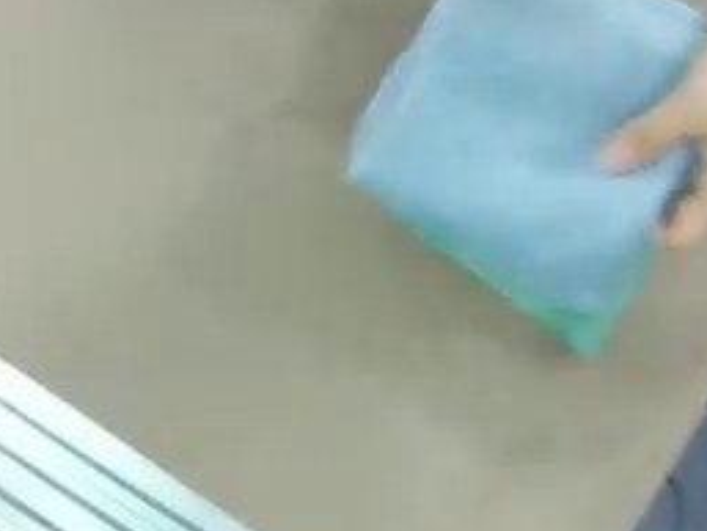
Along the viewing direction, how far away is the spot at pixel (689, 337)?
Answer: approximately 64.5 cm
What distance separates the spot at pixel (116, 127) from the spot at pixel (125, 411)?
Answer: approximately 18.0 cm
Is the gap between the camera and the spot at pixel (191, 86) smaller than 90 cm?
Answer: yes
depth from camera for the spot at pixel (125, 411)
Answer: approximately 60.1 cm
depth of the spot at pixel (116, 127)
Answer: approximately 62.2 cm
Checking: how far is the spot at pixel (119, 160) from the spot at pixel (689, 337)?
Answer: approximately 39.1 cm
